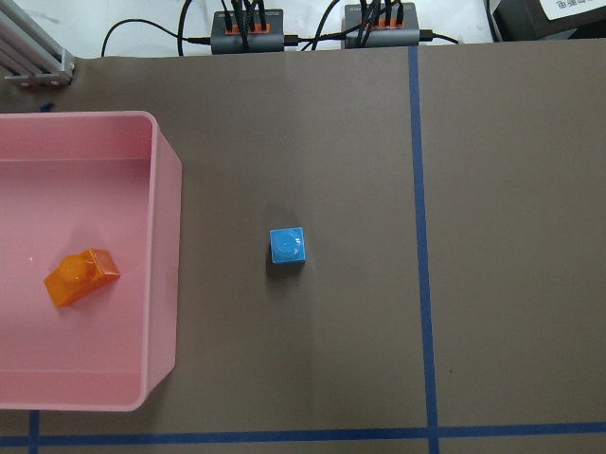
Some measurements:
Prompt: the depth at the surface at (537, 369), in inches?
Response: 16.9

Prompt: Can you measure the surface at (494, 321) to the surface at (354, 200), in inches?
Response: 7.3

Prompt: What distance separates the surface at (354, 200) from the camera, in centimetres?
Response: 45.8

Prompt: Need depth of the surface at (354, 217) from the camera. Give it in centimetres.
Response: 45.5

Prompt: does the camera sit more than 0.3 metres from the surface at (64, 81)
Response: Yes

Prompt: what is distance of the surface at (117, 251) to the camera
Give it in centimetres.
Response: 45.5

